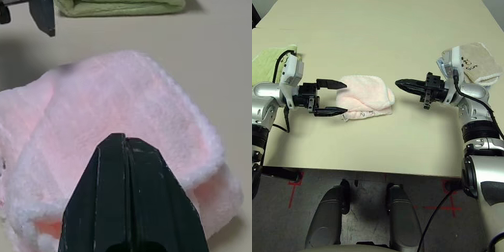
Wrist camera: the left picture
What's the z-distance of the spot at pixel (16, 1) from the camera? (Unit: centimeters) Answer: 28.4 centimeters.
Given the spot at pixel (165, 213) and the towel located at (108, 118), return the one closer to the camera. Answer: The spot at pixel (165, 213).
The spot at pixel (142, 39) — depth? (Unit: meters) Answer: 0.430 meters.
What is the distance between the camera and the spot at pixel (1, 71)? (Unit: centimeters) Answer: 34.8 centimeters.
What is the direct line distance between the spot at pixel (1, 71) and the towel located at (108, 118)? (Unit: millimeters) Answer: 170 millimeters.
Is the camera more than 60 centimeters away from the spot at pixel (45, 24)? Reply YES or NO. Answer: NO.
